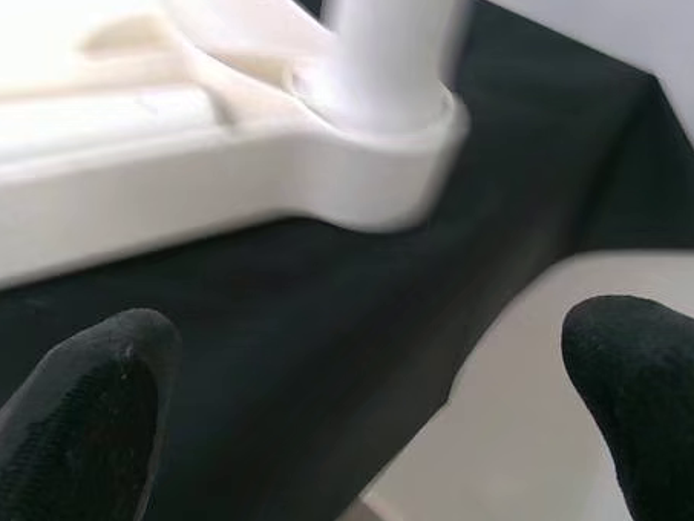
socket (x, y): (374, 137)
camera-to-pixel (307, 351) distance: 186 millimetres
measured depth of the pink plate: pink plate not found
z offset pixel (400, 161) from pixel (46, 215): 42 millimetres
